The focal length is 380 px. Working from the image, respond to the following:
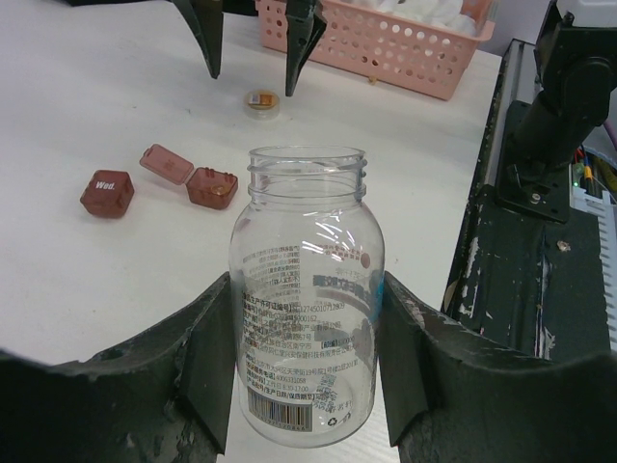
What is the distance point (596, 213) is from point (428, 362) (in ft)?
1.275

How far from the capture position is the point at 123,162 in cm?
35.2

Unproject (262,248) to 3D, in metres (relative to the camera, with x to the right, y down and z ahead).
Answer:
(-0.015, 0.005, 0.106)

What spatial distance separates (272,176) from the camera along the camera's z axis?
101 millimetres

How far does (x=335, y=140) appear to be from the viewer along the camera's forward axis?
404 mm

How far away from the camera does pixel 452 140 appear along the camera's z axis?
1.404ft

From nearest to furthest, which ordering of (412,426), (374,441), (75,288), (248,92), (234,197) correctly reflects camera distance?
1. (412,426)
2. (374,441)
3. (75,288)
4. (234,197)
5. (248,92)

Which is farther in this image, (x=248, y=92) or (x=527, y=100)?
(x=527, y=100)

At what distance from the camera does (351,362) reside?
0.112 meters

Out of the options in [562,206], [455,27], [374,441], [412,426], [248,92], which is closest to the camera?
[412,426]

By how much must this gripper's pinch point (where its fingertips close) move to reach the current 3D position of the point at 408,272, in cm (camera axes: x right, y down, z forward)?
(7.9, 1.5, 15.9)

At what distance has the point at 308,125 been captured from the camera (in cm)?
41.6

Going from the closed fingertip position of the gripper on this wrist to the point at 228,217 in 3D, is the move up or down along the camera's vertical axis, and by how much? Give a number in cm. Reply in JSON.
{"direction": "up", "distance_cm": 3.1}

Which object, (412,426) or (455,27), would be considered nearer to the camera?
(412,426)

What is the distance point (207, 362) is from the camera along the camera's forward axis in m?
0.095

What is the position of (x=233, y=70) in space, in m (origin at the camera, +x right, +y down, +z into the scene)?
(-0.102, -0.201, 0.471)

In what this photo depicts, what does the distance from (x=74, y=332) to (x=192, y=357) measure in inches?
8.55

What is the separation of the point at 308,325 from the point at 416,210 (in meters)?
0.268

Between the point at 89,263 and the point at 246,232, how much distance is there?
0.754 ft

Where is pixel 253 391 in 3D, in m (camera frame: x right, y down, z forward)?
(-0.019, 0.050, 0.116)

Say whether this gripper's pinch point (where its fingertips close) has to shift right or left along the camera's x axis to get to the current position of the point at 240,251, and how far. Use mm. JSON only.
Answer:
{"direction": "left", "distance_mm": 20}

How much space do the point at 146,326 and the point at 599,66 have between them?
0.395 meters

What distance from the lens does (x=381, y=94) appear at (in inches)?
18.55

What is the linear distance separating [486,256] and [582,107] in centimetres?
15.4

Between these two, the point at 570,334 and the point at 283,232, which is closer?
the point at 283,232

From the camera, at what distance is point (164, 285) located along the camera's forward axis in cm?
27.8

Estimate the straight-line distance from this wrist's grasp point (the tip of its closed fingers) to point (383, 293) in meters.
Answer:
0.035
